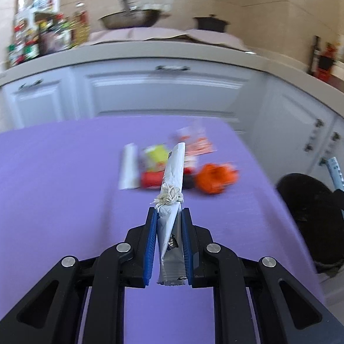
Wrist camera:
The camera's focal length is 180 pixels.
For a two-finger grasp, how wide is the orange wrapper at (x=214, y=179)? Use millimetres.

40

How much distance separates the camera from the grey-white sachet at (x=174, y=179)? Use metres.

0.133

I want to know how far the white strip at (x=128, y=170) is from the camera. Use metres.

0.264

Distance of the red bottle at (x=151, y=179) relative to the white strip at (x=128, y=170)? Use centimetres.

5.1

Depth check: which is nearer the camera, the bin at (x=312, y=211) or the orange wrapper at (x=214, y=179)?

orange wrapper

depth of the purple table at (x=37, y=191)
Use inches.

8.8

